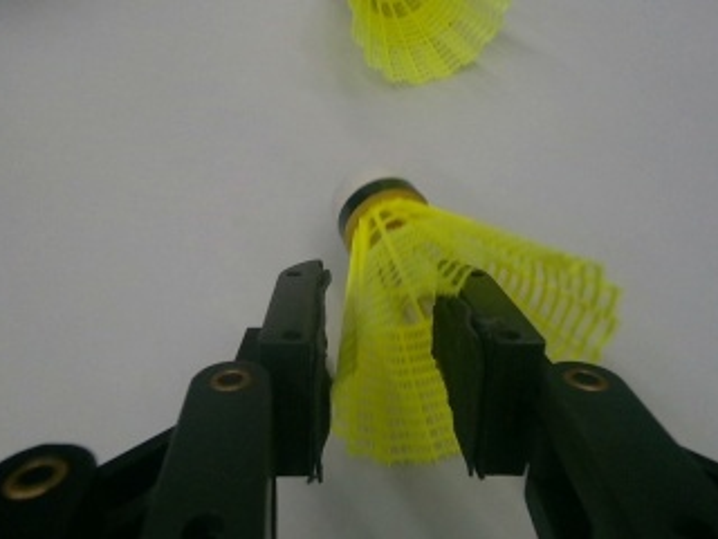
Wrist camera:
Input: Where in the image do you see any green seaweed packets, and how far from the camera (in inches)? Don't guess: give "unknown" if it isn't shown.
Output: unknown
Input: Where in the image do you see a yellow shuttlecock, and how far from the camera (in inches)? Don't guess: give "unknown" if it isn't shown.
Output: (x=387, y=371), 4 inches
